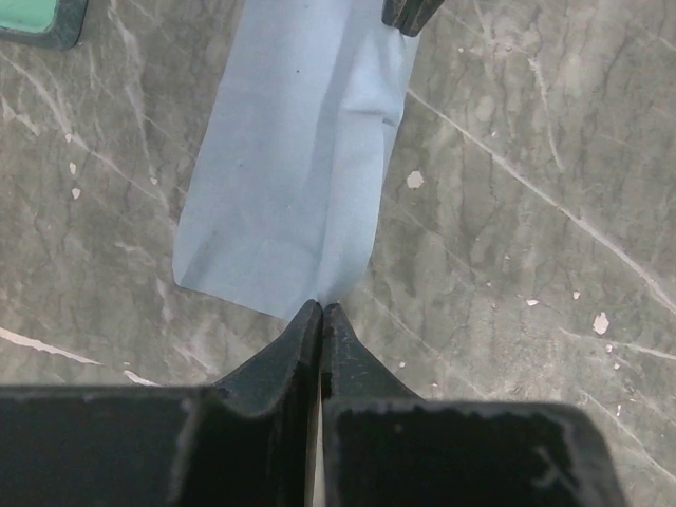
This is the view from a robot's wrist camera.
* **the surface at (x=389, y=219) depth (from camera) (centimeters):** 18.8
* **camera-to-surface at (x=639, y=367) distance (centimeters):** 18.1
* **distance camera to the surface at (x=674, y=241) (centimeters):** 17.8
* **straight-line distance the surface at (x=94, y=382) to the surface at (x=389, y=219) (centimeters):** 14.7
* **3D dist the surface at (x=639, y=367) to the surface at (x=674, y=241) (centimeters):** 5.2
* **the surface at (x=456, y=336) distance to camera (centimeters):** 18.7
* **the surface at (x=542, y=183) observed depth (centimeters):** 18.2
